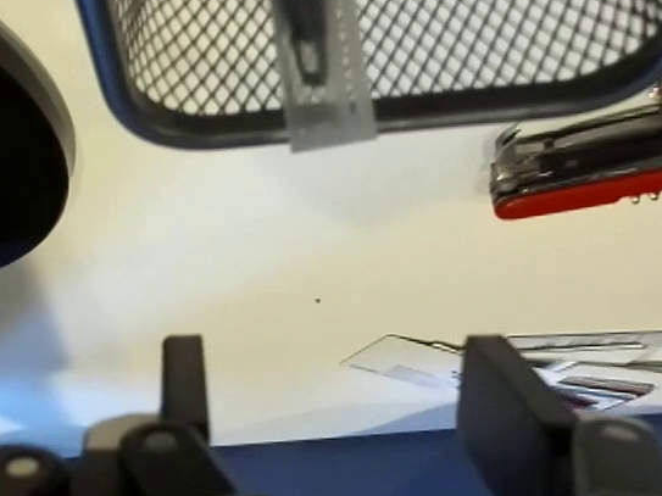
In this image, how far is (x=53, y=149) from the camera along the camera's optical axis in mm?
315

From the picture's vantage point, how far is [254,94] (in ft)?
0.539

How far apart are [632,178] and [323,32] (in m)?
0.250

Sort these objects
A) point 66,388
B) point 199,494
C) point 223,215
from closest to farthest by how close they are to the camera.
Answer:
point 199,494 → point 223,215 → point 66,388

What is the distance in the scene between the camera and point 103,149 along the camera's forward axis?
34.3 centimetres

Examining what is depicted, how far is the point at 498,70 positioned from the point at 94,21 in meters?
0.073

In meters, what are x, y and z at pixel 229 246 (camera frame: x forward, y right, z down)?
(0.424, -0.048, -0.001)

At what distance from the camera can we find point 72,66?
0.300m

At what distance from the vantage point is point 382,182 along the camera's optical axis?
1.280ft

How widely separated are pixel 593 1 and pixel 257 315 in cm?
34.9

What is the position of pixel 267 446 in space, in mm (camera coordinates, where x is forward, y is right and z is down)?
(732, -52, 164)

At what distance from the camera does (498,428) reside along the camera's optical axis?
0.511 ft

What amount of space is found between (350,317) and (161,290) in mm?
112

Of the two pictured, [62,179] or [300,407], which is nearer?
[62,179]

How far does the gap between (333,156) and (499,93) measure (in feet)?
0.660

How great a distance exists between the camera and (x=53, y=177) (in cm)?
32.9

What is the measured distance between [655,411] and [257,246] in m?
0.420

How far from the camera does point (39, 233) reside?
1.186 ft

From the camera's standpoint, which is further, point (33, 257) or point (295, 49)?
point (33, 257)

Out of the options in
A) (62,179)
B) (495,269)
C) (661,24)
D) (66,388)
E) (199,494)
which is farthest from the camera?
(66,388)

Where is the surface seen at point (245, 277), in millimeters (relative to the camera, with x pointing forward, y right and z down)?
(454, -44, 15)

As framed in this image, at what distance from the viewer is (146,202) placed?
0.381 m

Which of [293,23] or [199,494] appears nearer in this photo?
[199,494]
